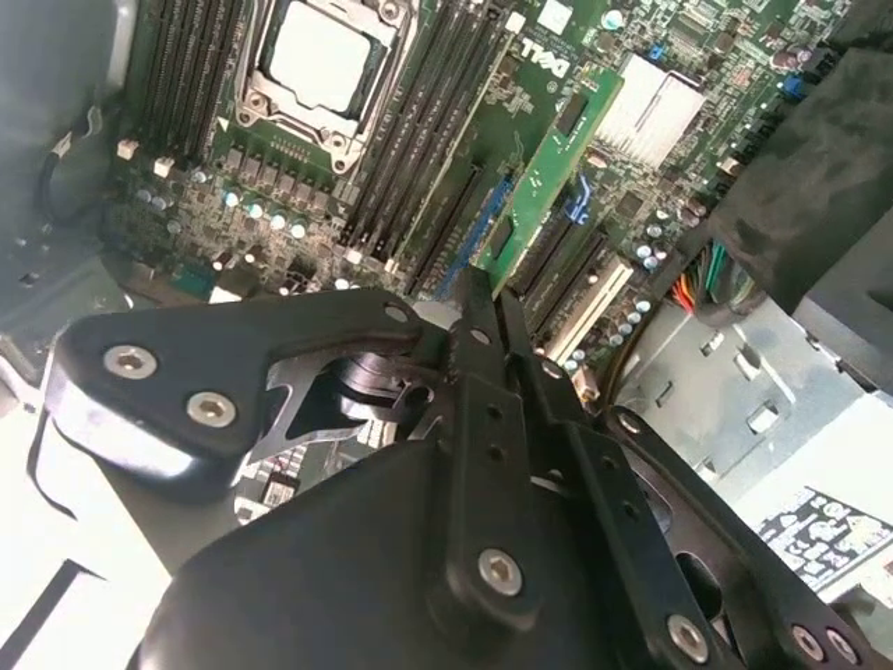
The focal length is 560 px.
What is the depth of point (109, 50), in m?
0.276
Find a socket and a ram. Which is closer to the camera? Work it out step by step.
Socket: at (321, 63), depth ≈ 27.6 cm
Ram: at (550, 173), depth ≈ 15.8 cm
Depths: 15.8 < 27.6
Answer: ram
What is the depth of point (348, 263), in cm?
34.0
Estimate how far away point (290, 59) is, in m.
0.276
